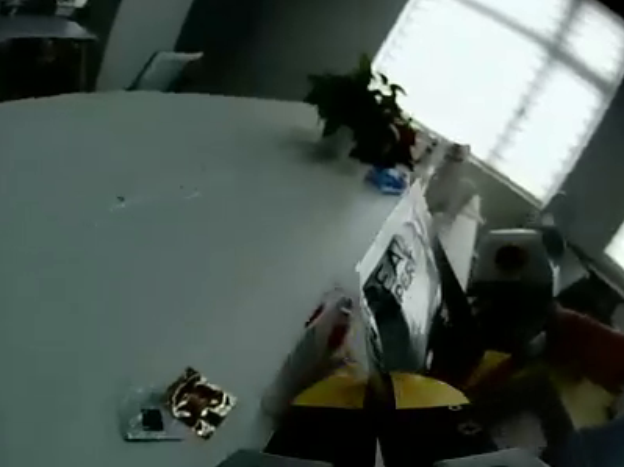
Which is the more distant of pixel [139, 236] and pixel [272, 83]? pixel [272, 83]
depth check: the flat green-and-silver skincare pouch located at [404, 292] beyond the potted plant located at [363, 117]? Nope.
Is pixel [91, 267] or is pixel [549, 261] the farther one from the camera? pixel [91, 267]
checking depth order, pixel [554, 217] or pixel [335, 153] nearer the camera? pixel [335, 153]
